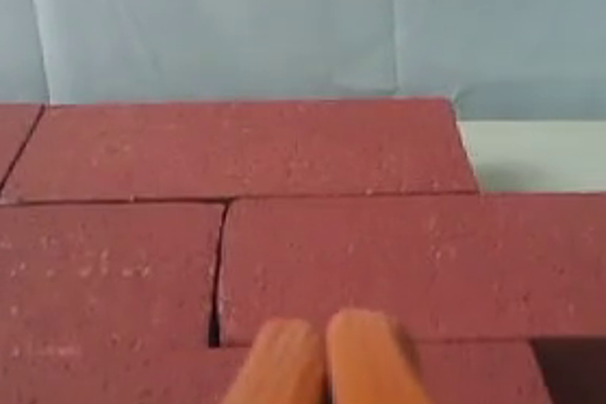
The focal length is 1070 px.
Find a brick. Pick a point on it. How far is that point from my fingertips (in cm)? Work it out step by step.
Where the fingertips would meet: at (331, 396), depth ≈ 12.0 cm
Brick: at (355, 146), depth ≈ 57.2 cm
Ahead = object depth - fingertip depth = 57.2 - 12.0 = 45.2 cm
Right of the fingertips ≈ 1.0 cm
Down from the fingertips ≈ -1.4 cm
Distance = sqrt(ahead^2 + right^2 + down^2) = sqrt(45.2^2 + 1.0^2 + (-1.4)^2) = 45.2 cm
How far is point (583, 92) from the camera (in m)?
0.721
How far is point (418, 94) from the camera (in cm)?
72.8
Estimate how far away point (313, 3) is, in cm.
70.4
